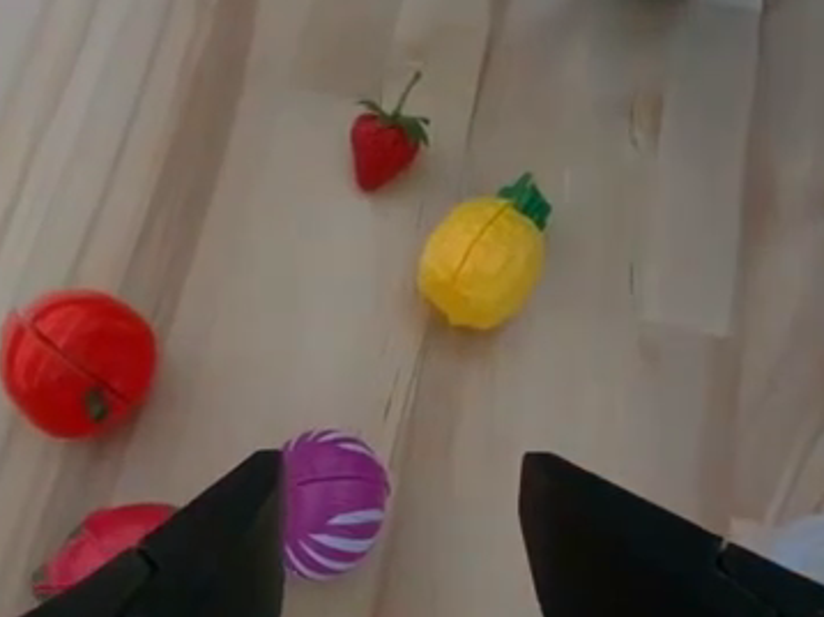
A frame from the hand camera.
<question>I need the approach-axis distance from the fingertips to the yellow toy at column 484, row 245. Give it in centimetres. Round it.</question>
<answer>Something like 20 centimetres.</answer>
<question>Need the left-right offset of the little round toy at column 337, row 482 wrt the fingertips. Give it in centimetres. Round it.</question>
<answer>About 1 centimetre to the left.</answer>
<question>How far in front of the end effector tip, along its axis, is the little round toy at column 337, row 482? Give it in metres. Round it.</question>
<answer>Around 0.14 metres forward.</answer>
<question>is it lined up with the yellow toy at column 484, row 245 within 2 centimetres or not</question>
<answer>no</answer>
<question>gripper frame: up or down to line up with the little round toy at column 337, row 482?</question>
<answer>Shift down.</answer>
